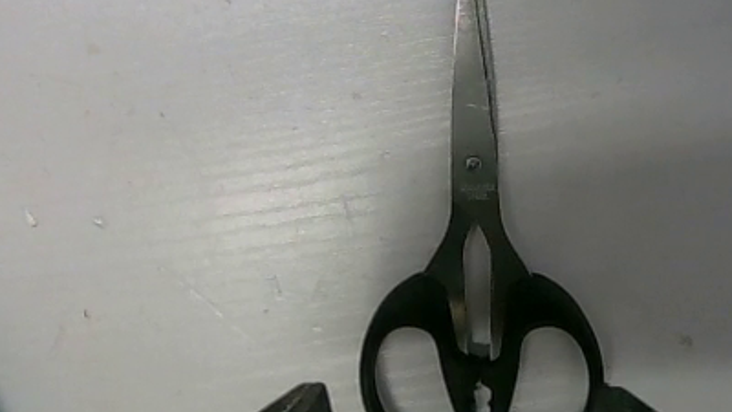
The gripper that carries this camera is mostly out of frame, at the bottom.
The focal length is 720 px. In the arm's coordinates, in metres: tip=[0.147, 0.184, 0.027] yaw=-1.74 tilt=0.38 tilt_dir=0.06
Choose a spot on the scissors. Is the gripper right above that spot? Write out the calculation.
Scissors: at (527, 303)
Where the gripper would land: (469, 340)
Offset right in the image ≈ 0.013 m
Offset up in the image ≈ 0.010 m
Image right, in the arm's axes = (cos(yaw), sin(yaw)) = (cos(-1.74), sin(-1.74)) = (-0.168, -0.986)
Image up, in the arm's axes = (-sin(yaw), cos(yaw)) = (0.986, -0.168)
Move = offset right × image right + offset up × image up = 0.013 × (-0.168, -0.986) + 0.010 × (0.986, -0.168) = (0.008, -0.014) m
Goal = tip + move = (0.147, 0.184) + (0.008, -0.014) = (0.155, 0.170) m
Distance to move = √(0.008² + (-0.014)²) = 0.016 m
Lined up (within 0.02 m)? 0.016 < 0.02, so yes
